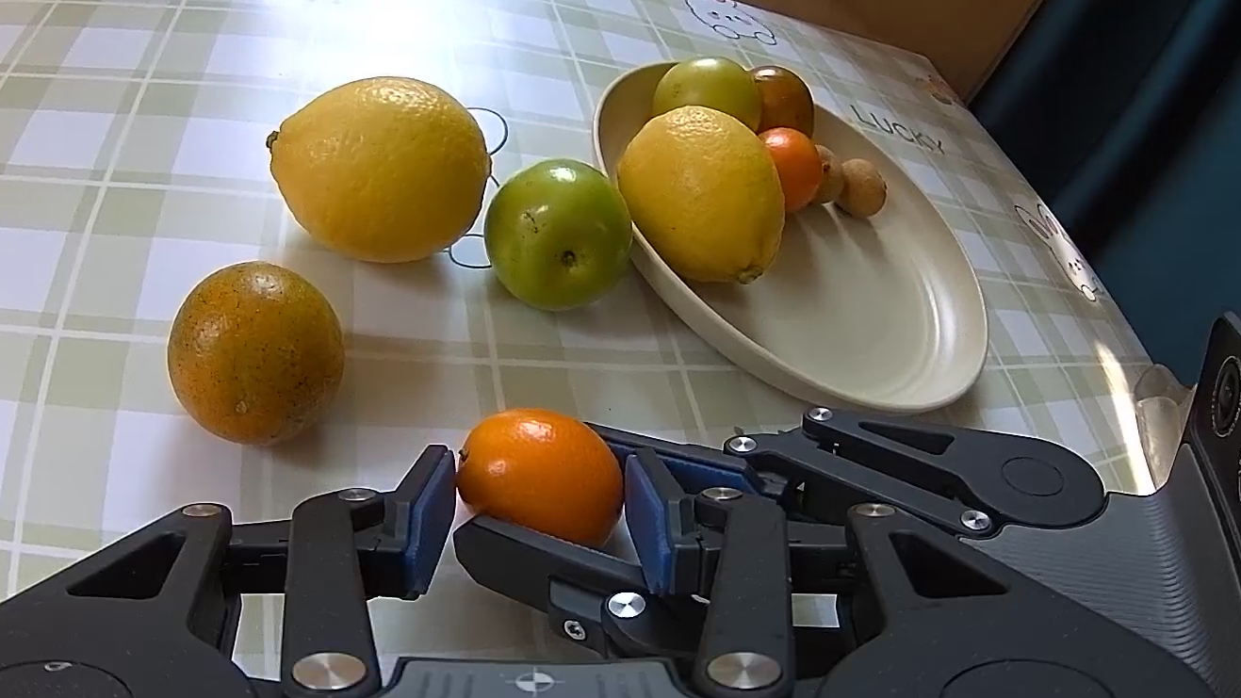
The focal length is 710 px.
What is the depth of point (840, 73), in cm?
45.6
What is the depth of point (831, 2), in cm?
60.1
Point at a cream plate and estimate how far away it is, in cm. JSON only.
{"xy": [881, 321], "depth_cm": 27.1}
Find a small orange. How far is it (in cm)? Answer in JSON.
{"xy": [542, 477], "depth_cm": 13.9}
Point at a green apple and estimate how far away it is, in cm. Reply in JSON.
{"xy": [558, 234], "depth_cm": 19.6}
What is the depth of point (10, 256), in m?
0.169
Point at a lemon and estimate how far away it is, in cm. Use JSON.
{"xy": [382, 170], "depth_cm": 17.8}
